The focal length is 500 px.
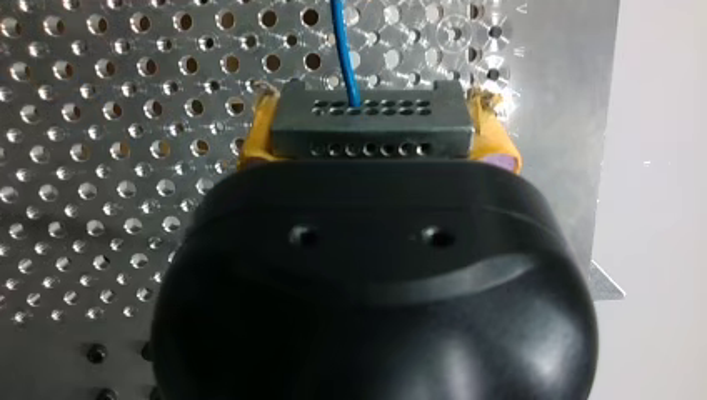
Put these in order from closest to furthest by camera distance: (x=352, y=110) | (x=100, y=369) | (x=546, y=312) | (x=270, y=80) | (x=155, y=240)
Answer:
(x=546, y=312) < (x=352, y=110) < (x=270, y=80) < (x=155, y=240) < (x=100, y=369)

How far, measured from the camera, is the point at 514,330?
0.071 m

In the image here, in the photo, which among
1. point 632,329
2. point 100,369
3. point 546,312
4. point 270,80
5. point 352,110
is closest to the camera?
point 546,312

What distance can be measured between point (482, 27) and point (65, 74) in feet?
0.675

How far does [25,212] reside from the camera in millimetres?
262

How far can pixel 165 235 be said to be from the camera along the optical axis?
270 mm

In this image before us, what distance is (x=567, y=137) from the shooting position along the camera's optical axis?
0.873ft

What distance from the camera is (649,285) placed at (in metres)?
0.315

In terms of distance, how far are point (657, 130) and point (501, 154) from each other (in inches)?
8.15

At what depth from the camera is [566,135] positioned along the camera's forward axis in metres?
0.266

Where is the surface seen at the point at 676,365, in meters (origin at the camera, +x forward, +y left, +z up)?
(0.340, -0.220, -0.110)

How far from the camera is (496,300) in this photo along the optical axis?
0.233ft

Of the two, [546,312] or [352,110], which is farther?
[352,110]

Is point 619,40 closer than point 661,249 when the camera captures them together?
Yes

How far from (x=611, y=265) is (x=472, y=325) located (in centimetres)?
28.1

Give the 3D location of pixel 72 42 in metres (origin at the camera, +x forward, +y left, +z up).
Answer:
(0.239, 0.134, 0.078)

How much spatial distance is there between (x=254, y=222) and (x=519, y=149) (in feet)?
0.708

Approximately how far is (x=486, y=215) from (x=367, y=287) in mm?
25

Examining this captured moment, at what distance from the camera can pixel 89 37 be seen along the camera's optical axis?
0.239 m

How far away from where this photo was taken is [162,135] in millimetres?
254

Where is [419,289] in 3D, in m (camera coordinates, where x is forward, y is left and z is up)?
(0.069, -0.009, -0.012)

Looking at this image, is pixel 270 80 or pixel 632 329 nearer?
pixel 270 80
